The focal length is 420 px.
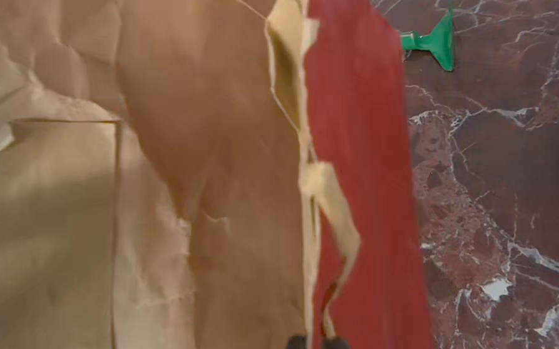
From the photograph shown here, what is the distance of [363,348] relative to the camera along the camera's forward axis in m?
0.09

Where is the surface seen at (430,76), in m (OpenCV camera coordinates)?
(0.162, -0.098, 0.430)

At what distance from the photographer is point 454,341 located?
0.34 m

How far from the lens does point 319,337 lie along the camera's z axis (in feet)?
0.25

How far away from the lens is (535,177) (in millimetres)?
348

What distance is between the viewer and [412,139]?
416 mm

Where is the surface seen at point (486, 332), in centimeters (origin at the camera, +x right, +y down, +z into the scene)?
(15.9, 11.1, 32.9)

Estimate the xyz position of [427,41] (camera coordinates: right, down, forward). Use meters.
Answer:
(0.164, -0.138, 0.442)

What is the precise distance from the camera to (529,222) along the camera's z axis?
13.35 inches

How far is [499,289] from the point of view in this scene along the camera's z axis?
33.4 centimetres

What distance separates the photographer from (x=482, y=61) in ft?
1.34

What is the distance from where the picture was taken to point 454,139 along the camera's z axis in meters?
0.39
